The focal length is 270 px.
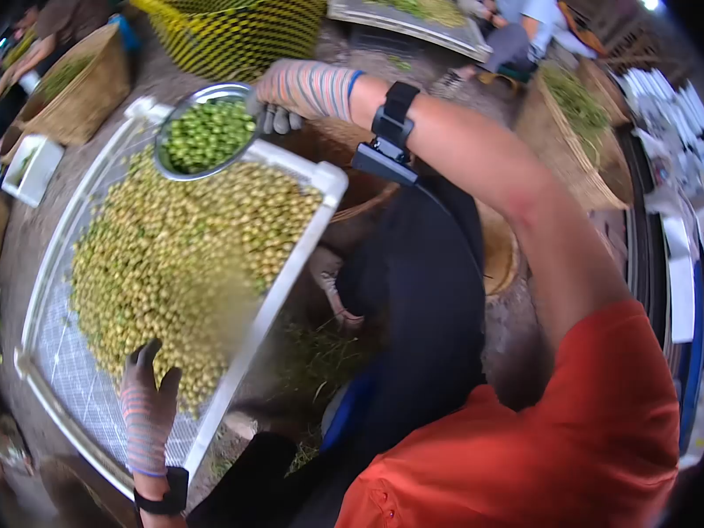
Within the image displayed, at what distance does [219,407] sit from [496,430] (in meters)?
0.377

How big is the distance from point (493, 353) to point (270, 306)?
0.754 metres

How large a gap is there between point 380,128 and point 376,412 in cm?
39.5

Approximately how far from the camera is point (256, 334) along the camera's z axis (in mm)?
378

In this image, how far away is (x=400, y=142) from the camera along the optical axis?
0.221 m

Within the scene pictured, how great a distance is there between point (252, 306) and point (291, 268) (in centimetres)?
8.8

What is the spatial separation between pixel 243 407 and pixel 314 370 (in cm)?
23.8

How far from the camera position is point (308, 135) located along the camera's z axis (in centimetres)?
82.9

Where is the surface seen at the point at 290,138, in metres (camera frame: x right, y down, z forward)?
(-0.198, -0.409, 0.802)

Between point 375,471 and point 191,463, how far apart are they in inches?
12.69

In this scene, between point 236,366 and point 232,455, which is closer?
point 236,366

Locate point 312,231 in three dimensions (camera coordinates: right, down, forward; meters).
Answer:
(-0.062, -0.052, 0.424)

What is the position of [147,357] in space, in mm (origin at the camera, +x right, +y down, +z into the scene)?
(-255, 119, 254)

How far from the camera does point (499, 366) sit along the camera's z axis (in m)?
0.783

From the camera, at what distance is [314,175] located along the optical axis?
1.465ft

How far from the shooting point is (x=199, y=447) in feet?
1.035

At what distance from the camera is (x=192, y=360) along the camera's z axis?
1.222 ft

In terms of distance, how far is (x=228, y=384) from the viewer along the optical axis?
0.355 m

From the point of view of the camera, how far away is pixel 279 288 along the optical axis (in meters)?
0.398
